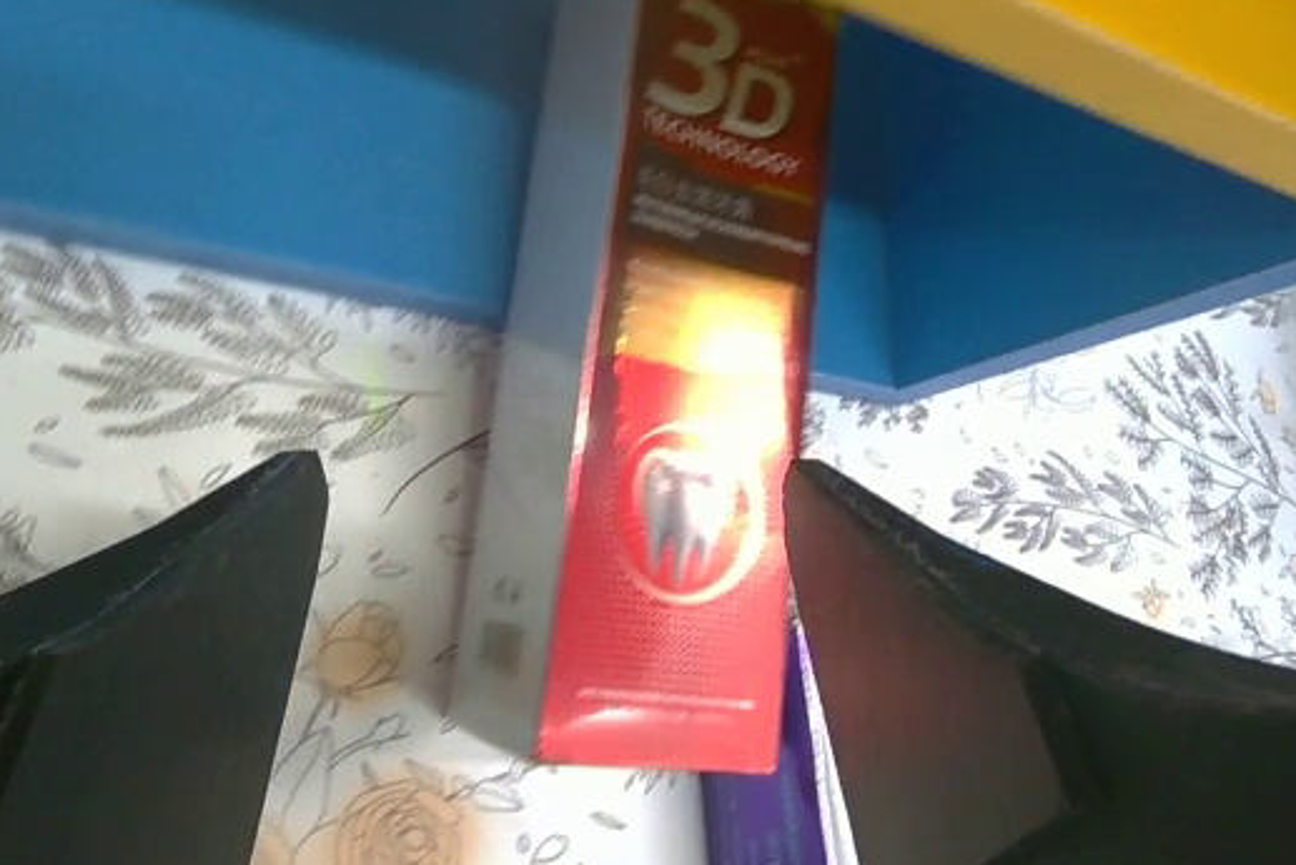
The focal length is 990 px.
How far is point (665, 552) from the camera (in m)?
0.187
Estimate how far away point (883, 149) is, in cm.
29.7
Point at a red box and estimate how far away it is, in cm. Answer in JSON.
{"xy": [625, 580], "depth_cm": 18.3}
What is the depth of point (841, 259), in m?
0.279
